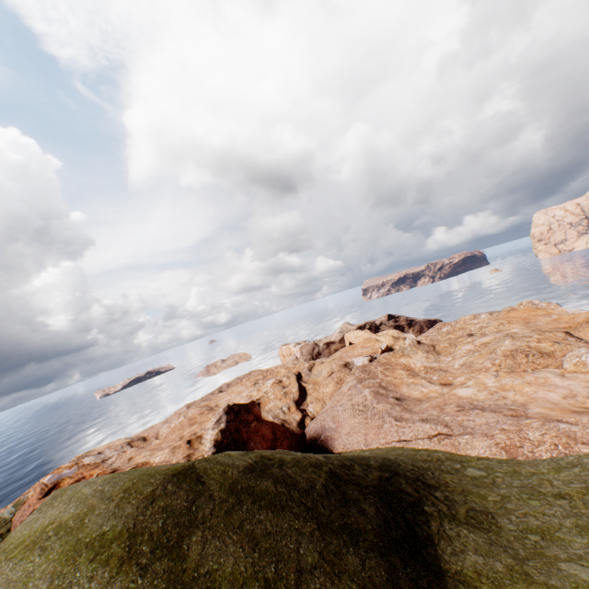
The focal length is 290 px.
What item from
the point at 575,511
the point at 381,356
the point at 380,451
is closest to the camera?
the point at 575,511

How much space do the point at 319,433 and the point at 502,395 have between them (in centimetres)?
2000

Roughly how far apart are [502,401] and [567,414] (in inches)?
187

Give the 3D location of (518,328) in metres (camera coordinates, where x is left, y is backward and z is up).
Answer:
(-32.82, -43.12, -4.92)

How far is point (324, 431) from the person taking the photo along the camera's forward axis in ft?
118

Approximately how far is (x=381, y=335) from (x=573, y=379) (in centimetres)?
5357

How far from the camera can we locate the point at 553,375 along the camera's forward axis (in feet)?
90.8

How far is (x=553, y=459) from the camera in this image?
17844mm

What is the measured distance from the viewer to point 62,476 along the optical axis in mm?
24531

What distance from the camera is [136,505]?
29.5 feet

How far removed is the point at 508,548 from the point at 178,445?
20.1 m

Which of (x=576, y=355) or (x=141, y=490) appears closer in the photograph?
(x=141, y=490)

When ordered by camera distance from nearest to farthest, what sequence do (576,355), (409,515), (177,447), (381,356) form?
(409,515)
(177,447)
(576,355)
(381,356)

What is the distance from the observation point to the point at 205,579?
7430mm

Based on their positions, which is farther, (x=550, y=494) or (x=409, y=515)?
(x=550, y=494)

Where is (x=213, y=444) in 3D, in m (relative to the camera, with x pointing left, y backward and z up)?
(5.83, -21.06, -10.76)

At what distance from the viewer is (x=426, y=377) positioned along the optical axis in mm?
38500

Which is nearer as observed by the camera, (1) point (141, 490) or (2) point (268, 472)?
(1) point (141, 490)

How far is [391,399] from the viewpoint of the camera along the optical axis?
33.4 m

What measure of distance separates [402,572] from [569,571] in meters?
5.51

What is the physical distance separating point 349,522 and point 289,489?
7.51 ft

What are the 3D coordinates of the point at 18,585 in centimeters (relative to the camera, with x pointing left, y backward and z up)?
(687, -734, -726)

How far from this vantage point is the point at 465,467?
19.0m
